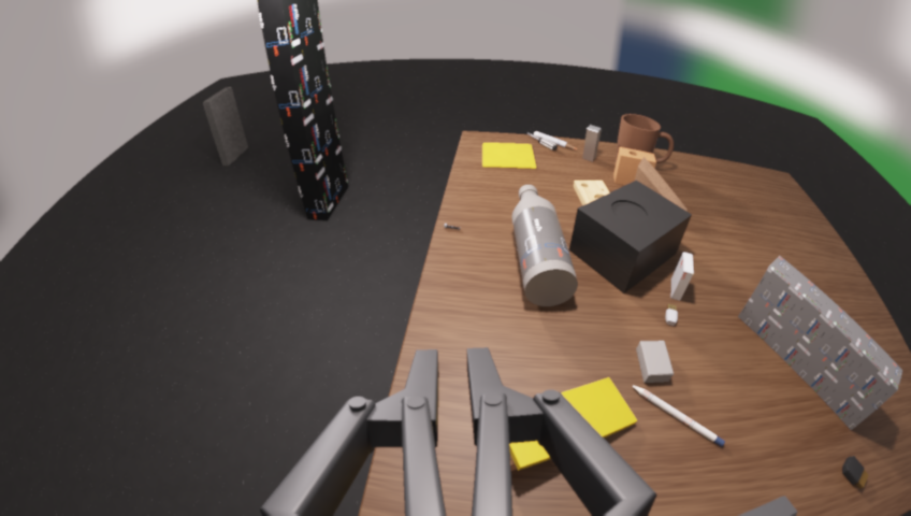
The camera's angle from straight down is 48 deg.
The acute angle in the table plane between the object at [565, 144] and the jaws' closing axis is 44 deg.
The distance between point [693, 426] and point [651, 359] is 9.1 cm.
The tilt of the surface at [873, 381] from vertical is 0 deg.
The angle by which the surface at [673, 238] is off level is 90 deg.
